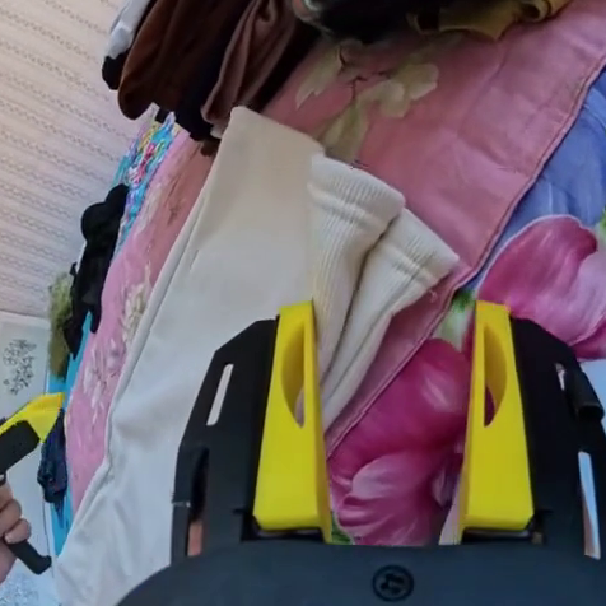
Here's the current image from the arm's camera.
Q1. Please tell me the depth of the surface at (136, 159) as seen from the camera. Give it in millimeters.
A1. It's 1084 mm away.

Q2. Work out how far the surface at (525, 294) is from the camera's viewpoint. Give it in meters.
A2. Approximately 0.133 m.

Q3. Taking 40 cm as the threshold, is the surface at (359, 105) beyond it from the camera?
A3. No.

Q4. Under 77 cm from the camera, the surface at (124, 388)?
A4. Yes.

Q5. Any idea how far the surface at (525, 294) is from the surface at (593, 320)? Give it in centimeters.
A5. Just about 3.9 cm.

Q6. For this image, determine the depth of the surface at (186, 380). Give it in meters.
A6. 0.281 m.

